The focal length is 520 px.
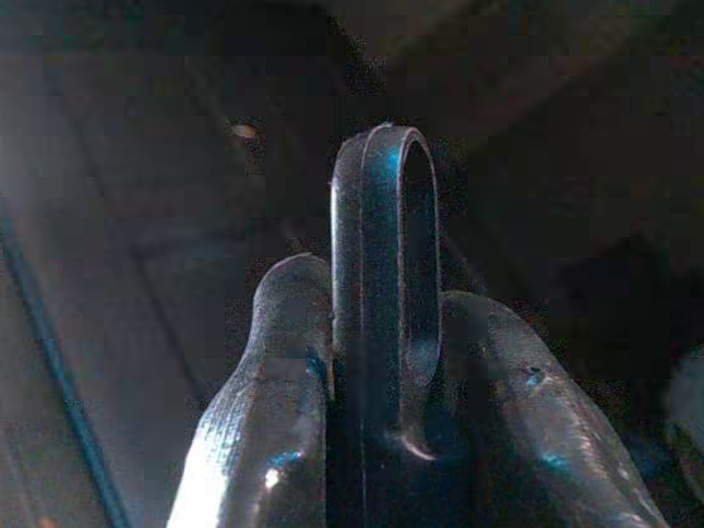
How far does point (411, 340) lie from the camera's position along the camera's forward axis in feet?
0.23

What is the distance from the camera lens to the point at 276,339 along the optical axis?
0.07 meters

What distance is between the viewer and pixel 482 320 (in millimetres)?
80

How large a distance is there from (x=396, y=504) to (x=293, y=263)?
0.05 metres

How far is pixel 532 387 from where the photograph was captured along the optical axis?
0.210ft

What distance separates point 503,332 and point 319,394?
3.0 centimetres

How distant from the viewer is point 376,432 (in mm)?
65

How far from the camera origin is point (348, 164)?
7.4cm

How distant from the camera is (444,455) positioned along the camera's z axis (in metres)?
0.06

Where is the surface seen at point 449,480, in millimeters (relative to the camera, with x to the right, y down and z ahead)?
(12, 27, 64)

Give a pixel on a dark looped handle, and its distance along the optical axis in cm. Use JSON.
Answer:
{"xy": [381, 226], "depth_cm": 7.0}

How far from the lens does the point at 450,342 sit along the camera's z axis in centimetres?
8.0

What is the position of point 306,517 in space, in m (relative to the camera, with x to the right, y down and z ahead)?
(-0.005, 0.027, 0.054)

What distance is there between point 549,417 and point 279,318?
3.8 cm
